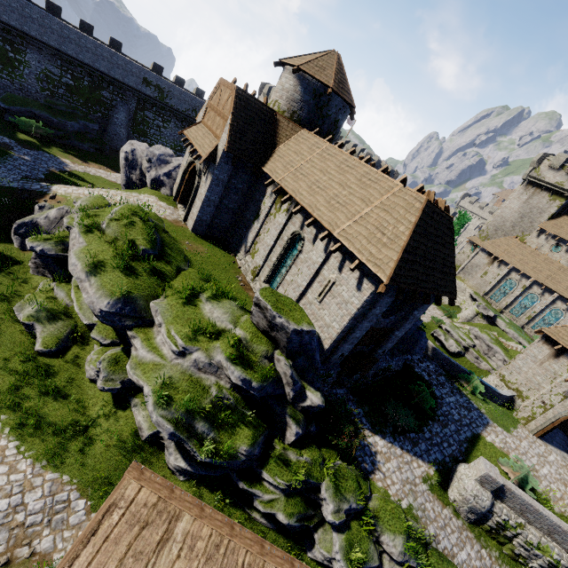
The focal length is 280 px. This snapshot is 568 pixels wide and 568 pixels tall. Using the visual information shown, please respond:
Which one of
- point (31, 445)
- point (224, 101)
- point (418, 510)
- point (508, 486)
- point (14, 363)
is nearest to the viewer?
point (31, 445)

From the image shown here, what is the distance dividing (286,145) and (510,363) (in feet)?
84.6

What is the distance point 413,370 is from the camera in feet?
65.3

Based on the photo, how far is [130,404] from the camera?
456 inches

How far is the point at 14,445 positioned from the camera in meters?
9.54

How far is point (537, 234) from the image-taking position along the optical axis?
40250 mm

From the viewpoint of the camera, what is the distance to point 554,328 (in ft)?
73.9

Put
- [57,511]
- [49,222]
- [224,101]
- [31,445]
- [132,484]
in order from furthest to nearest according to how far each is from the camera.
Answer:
1. [224,101]
2. [49,222]
3. [31,445]
4. [57,511]
5. [132,484]

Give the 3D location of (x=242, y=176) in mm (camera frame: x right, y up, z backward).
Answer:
(-2718, 7101, -18703)

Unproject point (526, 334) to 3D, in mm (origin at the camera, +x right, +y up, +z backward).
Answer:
(32051, -6621, -37500)

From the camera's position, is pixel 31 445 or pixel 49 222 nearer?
pixel 31 445

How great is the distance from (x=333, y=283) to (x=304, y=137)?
10.5 metres

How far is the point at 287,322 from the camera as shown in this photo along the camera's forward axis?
10.6 metres

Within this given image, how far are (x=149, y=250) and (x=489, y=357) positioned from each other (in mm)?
32972

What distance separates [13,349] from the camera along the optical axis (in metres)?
11.9

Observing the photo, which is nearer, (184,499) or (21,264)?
(184,499)

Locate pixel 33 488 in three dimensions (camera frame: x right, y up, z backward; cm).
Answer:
(-796, -649, -902)

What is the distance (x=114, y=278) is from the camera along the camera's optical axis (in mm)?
11781

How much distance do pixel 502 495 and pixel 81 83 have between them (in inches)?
2060

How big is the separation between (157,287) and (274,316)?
540 centimetres

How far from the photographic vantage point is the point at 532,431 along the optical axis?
810 inches

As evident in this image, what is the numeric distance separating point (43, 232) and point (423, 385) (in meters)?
24.5

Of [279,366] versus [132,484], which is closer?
[132,484]
